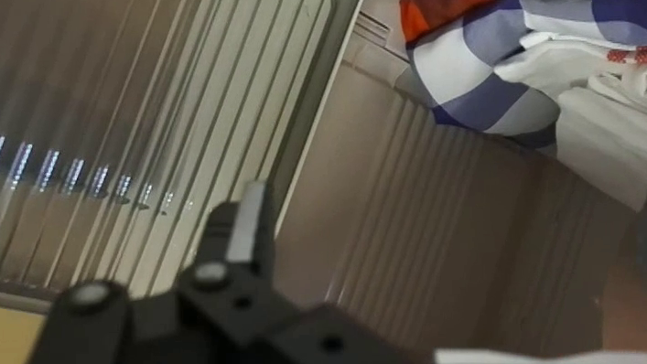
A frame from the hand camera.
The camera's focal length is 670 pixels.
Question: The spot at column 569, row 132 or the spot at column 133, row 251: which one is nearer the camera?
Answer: The spot at column 133, row 251, I think.

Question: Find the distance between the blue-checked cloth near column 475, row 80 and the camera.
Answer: Depth: 15.2 inches.

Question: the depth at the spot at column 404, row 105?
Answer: The depth is 17.3 inches.

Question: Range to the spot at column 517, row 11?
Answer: Depth: 13.4 inches.

